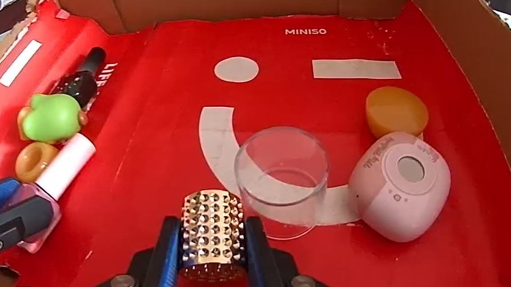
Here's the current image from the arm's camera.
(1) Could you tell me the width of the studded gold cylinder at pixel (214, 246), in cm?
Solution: 2.2 cm
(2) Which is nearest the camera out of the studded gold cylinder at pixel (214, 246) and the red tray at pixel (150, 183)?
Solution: the studded gold cylinder
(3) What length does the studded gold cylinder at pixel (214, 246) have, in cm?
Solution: 3.6 cm
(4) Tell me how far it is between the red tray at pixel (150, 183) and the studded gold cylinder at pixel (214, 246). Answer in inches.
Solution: 2.8 in
